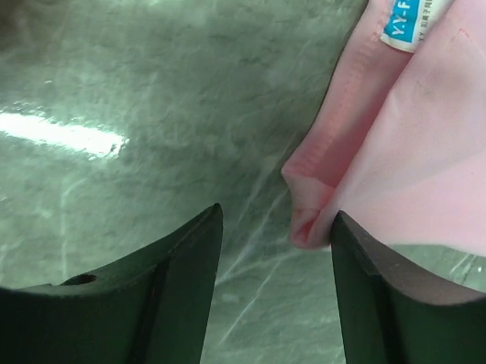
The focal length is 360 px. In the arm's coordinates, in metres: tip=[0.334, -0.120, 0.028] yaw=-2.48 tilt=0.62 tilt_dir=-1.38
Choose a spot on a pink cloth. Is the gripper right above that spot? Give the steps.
Pink cloth: at (449, 144)
Going straight down, the gripper lands at: (265, 198)
Gap right in the picture ≈ 0.089 m
Gap up in the picture ≈ 0.023 m
Picture right, in the arm's axes = (cos(yaw), sin(yaw)) = (cos(-2.48), sin(-2.48)) = (-0.789, -0.614)
Picture up, in the arm's axes = (-sin(yaw), cos(yaw)) = (0.614, -0.789)
Move = gap right × picture right + gap up × picture up = 0.089 × (-0.789, -0.614) + 0.023 × (0.614, -0.789) = (-0.056, -0.073) m
Goal = tip + move = (0.334, -0.120) + (-0.056, -0.073) = (0.278, -0.193) m
Length of the move = √((-0.056)² + (-0.073)²) = 0.092 m
Lined up (within 0.02 m)? 0.092 ≥ 0.02, so no
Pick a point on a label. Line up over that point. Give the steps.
Label: at (418, 6)
Going straight down, the gripper lands at: (265, 198)
Gap right in the picture ≈ 0.062 m
Gap up in the picture ≈ 0.083 m
Picture right, in the arm's axes = (cos(yaw), sin(yaw)) = (cos(-2.48), sin(-2.48)) = (-0.789, -0.614)
Picture up, in the arm's axes = (-sin(yaw), cos(yaw)) = (0.614, -0.789)
Move = gap right × picture right + gap up × picture up = 0.062 × (-0.789, -0.614) + 0.083 × (0.614, -0.789) = (0.002, -0.104) m
Goal = tip + move = (0.334, -0.120) + (0.002, -0.104) = (0.336, -0.224) m
Length of the move = √(0.002² + (-0.104)²) = 0.104 m
Lined up before moving (within 0.02 m)? 0.104 ≥ 0.02, so no
